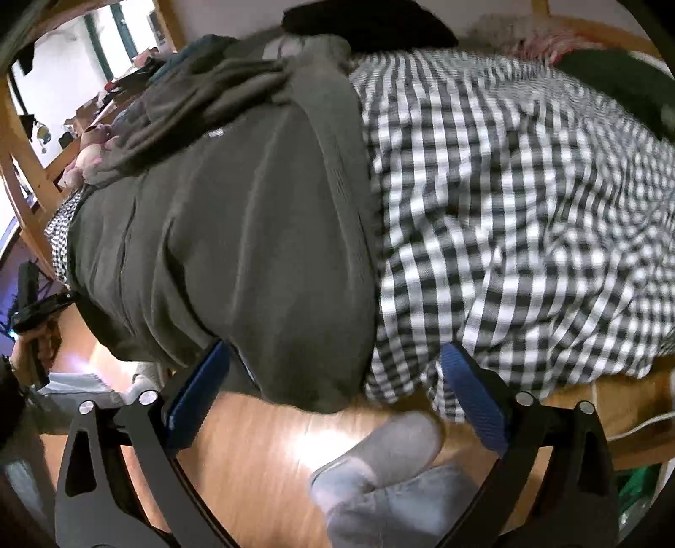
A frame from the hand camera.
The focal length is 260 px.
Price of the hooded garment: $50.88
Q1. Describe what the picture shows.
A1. A wrist-level view shows a bed with black and white checked bedding and a dark grey hoodie spread on it, with a wooden floor, people's legs and two gripper fingers below.

Q2. Need depth of point (239, 470) from the camera.
A2. 43.6 cm

Q3. Which one is deeper in the image, the wooden floor seen at (262, 442) or point (319, 152)?
A3. the wooden floor seen at (262, 442)

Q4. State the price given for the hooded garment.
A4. The hooded garment's price is given as $50.88.

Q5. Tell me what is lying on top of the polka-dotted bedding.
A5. The bedding is checked rather than polka-dotted, and a dark grey hooded garment is lying on it.

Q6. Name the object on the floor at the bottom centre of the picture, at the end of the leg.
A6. A foot in a grey slipper

Q7. Tell me the distance between the camera and the checked bedspread seen at (506, 210).
A7. 13.8 cm

Q8. If I drew a straight line from the wooden floor seen at (262, 442) to the checked bedspread seen at (506, 210), how long would it be?
A8. 61.2 cm

